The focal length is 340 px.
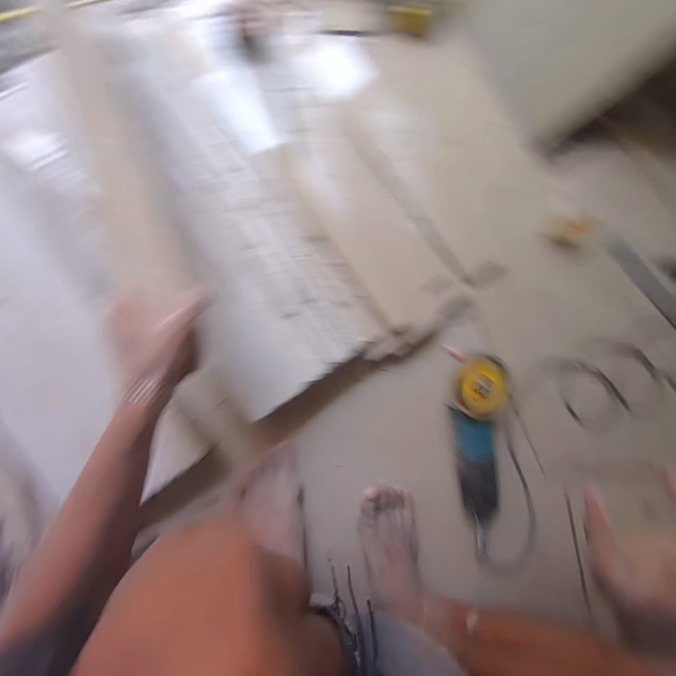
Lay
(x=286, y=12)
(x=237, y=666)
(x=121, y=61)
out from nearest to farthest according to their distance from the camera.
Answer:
1. (x=237, y=666)
2. (x=121, y=61)
3. (x=286, y=12)

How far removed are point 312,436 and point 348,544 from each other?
0.178 metres

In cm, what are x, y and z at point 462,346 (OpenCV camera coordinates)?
(21.9, 1.5, 59.8)

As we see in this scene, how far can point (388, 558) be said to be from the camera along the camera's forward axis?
518 millimetres

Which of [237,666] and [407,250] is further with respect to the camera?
[407,250]

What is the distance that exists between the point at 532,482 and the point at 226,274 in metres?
0.624

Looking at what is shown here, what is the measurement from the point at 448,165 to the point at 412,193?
9.0 centimetres

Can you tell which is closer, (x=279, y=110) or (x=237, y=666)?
(x=237, y=666)

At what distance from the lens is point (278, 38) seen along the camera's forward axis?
54.8cm

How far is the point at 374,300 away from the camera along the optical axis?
535 mm

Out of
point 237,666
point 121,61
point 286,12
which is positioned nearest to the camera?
point 237,666

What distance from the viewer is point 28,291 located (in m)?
0.485

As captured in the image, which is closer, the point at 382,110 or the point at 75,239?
the point at 75,239

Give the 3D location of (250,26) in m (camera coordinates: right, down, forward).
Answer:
(-0.138, -0.489, 0.536)

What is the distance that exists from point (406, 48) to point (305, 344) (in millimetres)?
587

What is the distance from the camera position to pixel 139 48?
0.488 m

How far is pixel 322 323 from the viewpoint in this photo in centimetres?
51.0

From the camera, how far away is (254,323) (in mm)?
505

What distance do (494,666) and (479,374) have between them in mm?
332

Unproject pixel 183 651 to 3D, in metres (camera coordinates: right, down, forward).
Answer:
(-0.068, 0.137, 0.150)

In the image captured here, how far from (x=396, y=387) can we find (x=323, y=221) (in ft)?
0.998

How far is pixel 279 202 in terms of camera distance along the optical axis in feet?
1.682

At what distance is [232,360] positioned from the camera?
0.502 meters
